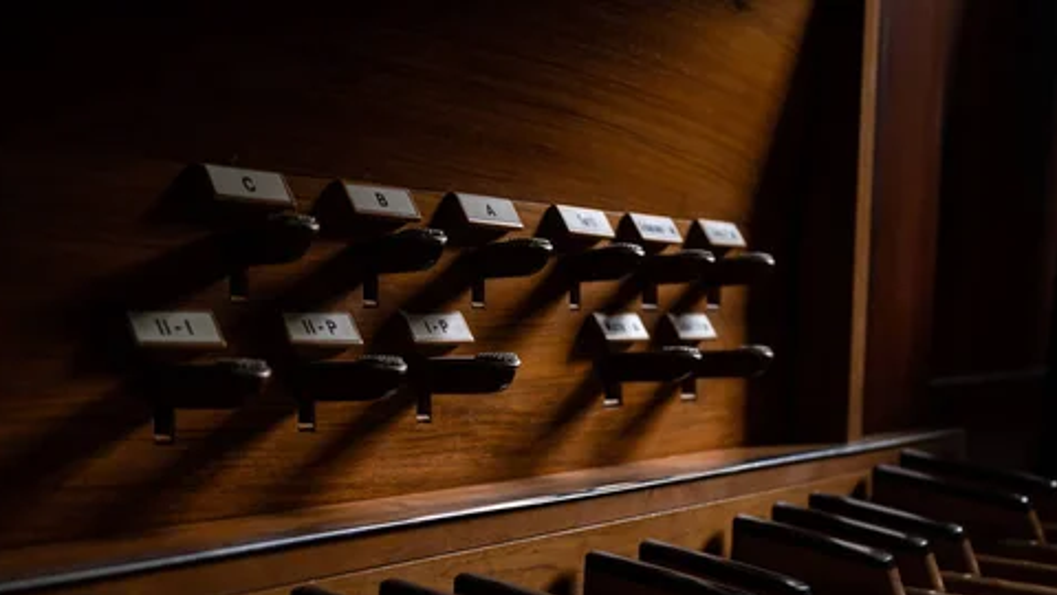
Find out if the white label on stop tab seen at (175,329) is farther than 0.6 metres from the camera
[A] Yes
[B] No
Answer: A
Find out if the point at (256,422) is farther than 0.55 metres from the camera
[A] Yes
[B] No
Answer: A
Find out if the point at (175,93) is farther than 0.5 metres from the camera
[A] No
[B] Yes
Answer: B
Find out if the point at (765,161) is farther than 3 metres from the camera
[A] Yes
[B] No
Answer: B
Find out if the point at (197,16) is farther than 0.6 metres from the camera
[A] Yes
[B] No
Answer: A
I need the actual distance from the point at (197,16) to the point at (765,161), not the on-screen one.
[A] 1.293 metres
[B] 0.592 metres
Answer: B
